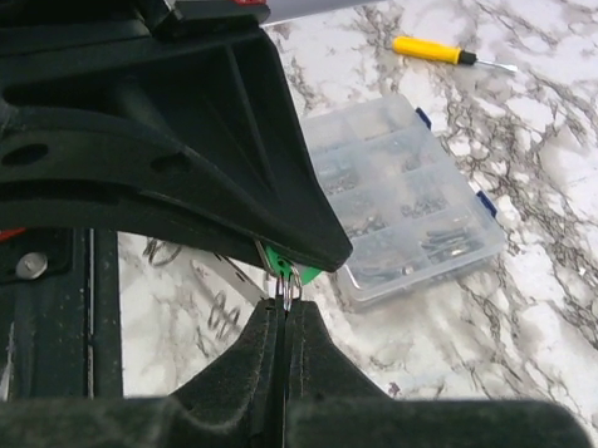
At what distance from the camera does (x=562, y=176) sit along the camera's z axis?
479mm

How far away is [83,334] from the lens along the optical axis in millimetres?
430

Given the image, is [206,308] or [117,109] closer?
[117,109]

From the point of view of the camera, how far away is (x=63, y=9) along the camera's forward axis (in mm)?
102

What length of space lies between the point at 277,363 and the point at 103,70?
67 mm

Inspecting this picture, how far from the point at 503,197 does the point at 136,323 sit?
359 mm

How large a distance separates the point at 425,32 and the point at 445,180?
28.5cm

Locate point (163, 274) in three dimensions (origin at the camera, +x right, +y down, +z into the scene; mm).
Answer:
(-125, 47, 457)

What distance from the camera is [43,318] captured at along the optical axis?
1.449ft

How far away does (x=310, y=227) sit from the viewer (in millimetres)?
158

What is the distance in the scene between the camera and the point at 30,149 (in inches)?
3.60

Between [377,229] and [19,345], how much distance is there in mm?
331

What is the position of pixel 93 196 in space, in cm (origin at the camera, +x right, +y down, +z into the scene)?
(-5.0, -0.7, 12.1)

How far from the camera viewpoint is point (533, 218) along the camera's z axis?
0.453 m

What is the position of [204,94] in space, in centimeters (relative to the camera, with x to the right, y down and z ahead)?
(-2.7, -3.7, 14.5)

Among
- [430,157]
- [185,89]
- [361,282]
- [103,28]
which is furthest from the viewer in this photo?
[430,157]

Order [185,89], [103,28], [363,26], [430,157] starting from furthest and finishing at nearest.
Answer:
[363,26] → [430,157] → [185,89] → [103,28]

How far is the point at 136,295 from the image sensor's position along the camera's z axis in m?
0.446

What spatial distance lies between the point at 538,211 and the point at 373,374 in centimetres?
22.5

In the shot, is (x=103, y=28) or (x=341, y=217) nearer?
(x=103, y=28)

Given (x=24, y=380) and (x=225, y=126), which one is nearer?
(x=225, y=126)

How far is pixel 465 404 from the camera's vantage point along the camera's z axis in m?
0.031

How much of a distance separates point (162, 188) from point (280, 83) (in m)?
0.058
